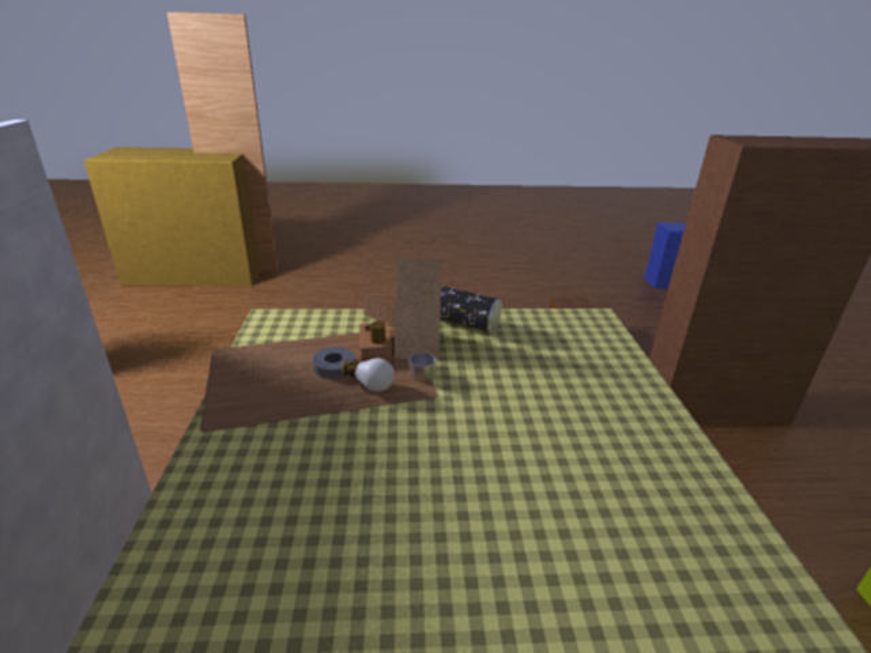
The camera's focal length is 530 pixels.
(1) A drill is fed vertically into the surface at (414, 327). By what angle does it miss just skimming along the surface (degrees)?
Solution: approximately 31°
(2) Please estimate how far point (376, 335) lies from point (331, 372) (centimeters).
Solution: approximately 10 cm
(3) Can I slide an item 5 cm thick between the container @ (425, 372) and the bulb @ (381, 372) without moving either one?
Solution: no
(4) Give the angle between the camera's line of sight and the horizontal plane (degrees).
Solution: approximately 29°
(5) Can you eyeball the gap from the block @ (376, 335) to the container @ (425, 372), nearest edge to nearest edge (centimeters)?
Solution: approximately 5 cm
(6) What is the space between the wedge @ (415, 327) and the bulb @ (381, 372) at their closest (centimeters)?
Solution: approximately 7 cm
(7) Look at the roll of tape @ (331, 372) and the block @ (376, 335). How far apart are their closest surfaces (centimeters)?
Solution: approximately 1 cm
